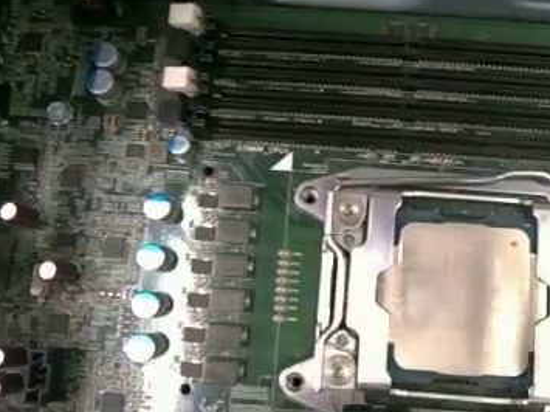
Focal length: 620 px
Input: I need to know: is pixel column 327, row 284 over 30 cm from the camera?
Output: no
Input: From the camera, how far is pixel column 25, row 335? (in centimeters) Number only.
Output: 19.2
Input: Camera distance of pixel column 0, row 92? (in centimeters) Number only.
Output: 20.2
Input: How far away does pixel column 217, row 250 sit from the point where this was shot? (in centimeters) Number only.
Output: 19.0
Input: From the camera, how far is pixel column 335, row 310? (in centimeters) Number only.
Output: 18.0
